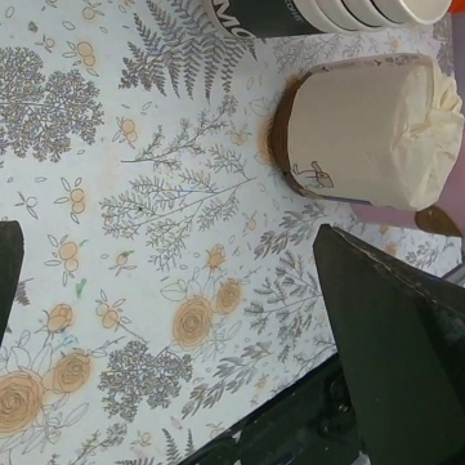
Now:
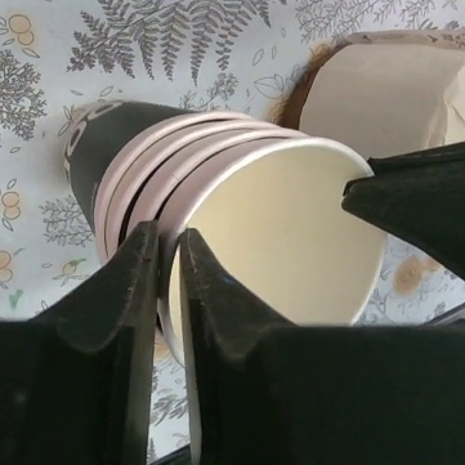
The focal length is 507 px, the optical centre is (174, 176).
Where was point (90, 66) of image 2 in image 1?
[135, 85]
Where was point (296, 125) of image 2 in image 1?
[285, 137]
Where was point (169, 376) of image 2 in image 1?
[200, 365]
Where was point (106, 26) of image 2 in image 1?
[145, 54]
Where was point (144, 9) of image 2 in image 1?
[171, 42]
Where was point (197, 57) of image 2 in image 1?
[209, 81]
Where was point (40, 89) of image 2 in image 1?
[99, 102]
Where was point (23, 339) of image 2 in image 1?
on the gripper
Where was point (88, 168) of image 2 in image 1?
moved
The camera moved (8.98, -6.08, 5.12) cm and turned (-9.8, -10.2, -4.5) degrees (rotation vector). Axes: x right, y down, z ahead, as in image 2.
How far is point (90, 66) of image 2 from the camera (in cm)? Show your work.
In image 1: (135, 85)
Lens distortion: small
Corrected for the turn = (135, 85) rotated by (9.8, 10.2, 4.5) degrees = (237, -8)
Shift in x = 237 − 90 = 147 px
Pixels from centre = 237 − 174 = 63 px
Depth = (focal length × move right − pixels from centre × move ahead) ÷ shift = (507 × 8.98 − 63 × 5.12) ÷ 147 = (4552.86 − 322.56) ÷ 147 = 4230.3 ÷ 147 = 28.8 cm
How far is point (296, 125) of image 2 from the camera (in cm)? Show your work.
In image 1: (285, 137)
Lens distortion: small
Corrected for the turn = (285, 137) rotated by (9.8, 10.2, 4.5) degrees = (396, 56)
Shift in x = 396 − 296 = 100 px
Pixels from centre = 396 − 174 = 222 px
Depth = (focal length × move right − pixels from centre × move ahead) ÷ shift = (507 × 8.98 − 222 × 5.12) ÷ 100 = (4552.86 − 1136.64) ÷ 100 = 3416.22 ÷ 100 = 34.2 cm
